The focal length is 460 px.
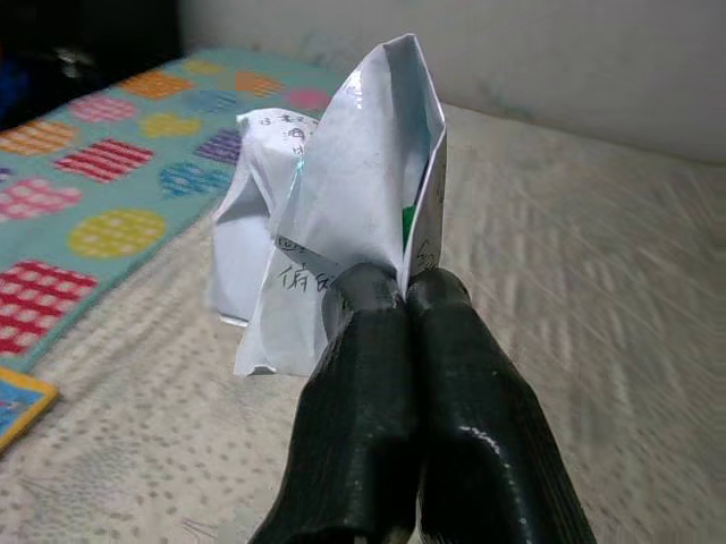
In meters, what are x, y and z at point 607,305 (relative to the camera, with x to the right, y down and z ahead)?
(0.374, 0.055, 0.705)

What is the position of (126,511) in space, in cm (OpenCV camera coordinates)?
(-20.7, 21.0, 39.9)

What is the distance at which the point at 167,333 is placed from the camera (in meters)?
0.56

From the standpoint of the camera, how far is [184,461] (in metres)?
0.44

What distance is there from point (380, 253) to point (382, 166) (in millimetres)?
20

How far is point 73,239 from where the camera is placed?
2.199ft

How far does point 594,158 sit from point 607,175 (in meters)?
0.09

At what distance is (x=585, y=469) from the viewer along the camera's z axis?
1.582 ft

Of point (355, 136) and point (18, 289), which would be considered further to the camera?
point (18, 289)

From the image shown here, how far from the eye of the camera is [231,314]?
0.14m

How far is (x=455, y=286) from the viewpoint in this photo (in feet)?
0.31

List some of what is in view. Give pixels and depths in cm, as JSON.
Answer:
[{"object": "crumpled white paper wrapper", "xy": [330, 217], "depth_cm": 10.9}]

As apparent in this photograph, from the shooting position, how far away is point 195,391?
1.636ft

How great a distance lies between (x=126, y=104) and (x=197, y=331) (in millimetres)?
725

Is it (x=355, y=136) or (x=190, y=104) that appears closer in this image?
(x=355, y=136)

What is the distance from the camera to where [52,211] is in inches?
28.24

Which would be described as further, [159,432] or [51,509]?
[159,432]
